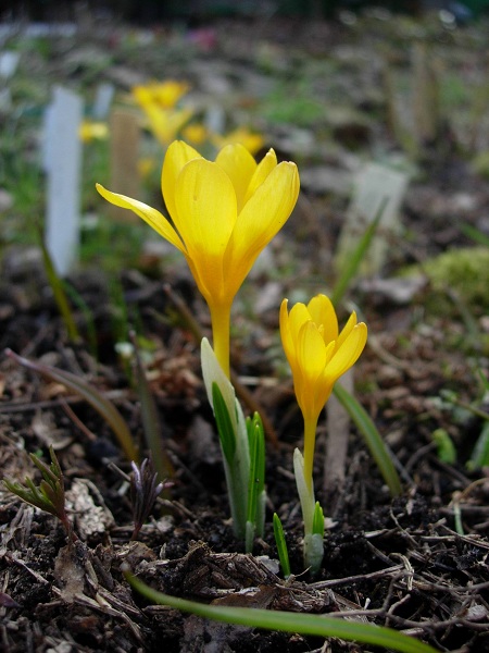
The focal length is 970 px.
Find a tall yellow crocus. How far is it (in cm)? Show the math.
Pixel: (218, 219)
Endpoints: (223, 369), (225, 147)
Size in the image = √((225 - 223)² + (369 - 147)²) = 222 px
Physical size ≈ 5.5 cm
Distance = focal length · physical size / size in the image = 970 · 5.5 / 222 = 24.0 cm
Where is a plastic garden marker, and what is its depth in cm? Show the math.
Pixel: (62, 177)
Endpoints: (62, 275), (64, 88)
Size in the image = √((64 - 62)² + (275 - 88)²) = 187 px
Physical size ≈ 9.1 cm
Distance = focal length · physical size / size in the image = 970 · 9.1 / 187 = 47.2 cm
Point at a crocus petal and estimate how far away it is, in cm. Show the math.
Pixel: (205, 220)
Endpoints: (200, 159), (214, 298)
Size in the image = √((214 - 200)² + (298 - 159)²) = 140 px
Physical size ≈ 3.4 cm
Distance = focal length · physical size / size in the image = 970 · 3.4 / 140 = 23.6 cm
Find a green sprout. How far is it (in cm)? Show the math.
Pixel: (238, 450)
Endpoints: (205, 339), (251, 547)
Size in the image = √((251 - 205)² + (547 - 339)²) = 213 px
Physical size ≈ 5.9 cm
Distance = focal length · physical size / size in the image = 970 · 5.9 / 213 = 26.9 cm
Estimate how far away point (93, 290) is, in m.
0.476
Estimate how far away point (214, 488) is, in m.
0.321
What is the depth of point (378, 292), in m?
0.492
